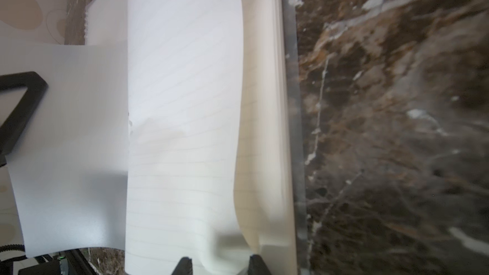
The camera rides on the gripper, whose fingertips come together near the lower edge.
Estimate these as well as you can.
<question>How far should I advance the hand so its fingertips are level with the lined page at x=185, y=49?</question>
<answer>0.075 m</answer>
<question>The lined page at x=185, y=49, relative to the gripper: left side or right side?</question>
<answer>Left</answer>
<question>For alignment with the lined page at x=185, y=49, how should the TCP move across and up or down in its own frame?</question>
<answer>Left: 0.024 m and up: 0.093 m</answer>
